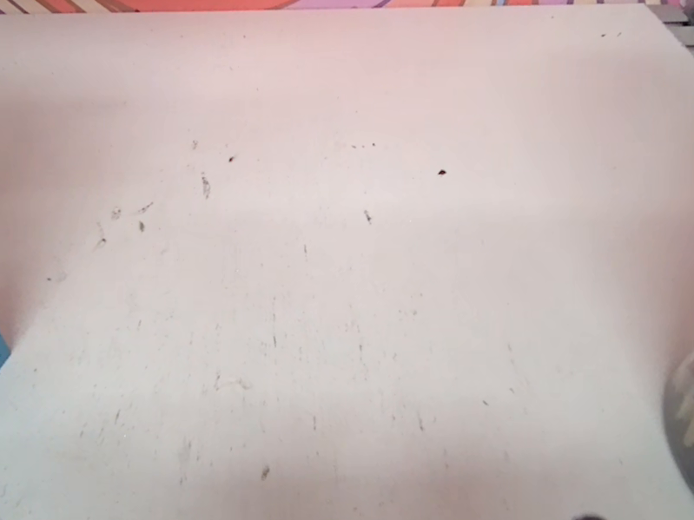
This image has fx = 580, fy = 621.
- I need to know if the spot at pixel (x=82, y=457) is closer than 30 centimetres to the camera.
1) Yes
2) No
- 1
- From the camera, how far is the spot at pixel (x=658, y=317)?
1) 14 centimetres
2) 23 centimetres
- 2
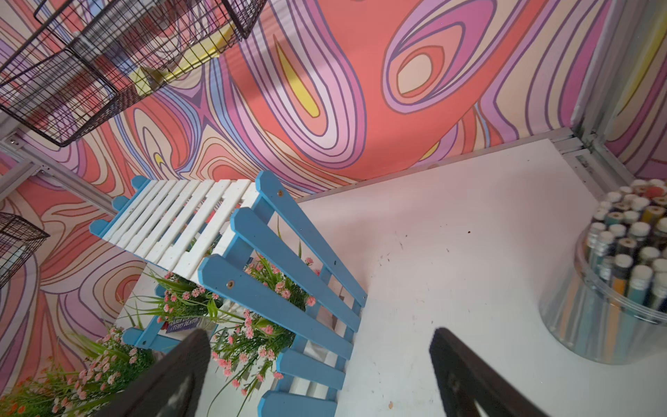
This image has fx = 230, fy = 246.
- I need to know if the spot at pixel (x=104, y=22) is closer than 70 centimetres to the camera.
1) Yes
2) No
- 1
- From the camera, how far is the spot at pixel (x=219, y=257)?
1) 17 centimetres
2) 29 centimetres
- 1
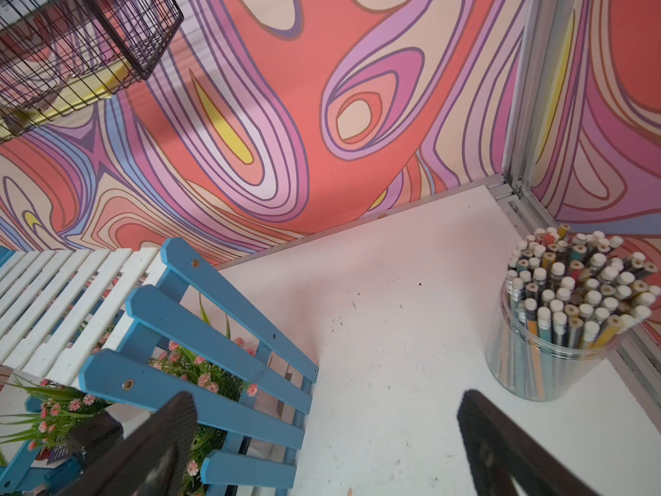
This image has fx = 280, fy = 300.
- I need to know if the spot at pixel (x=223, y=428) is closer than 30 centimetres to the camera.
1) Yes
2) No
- 1
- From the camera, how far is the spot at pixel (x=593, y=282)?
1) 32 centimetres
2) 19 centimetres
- 2
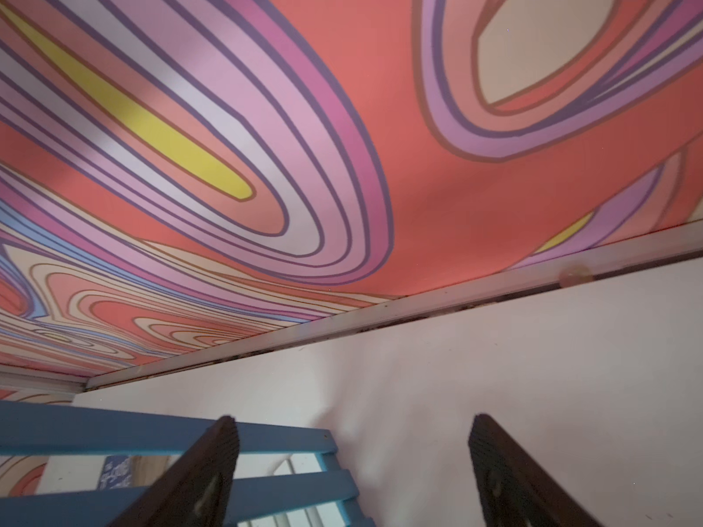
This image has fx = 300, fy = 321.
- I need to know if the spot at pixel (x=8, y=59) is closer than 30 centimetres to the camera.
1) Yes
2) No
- 1
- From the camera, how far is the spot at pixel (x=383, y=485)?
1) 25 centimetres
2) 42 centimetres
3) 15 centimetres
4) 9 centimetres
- 1
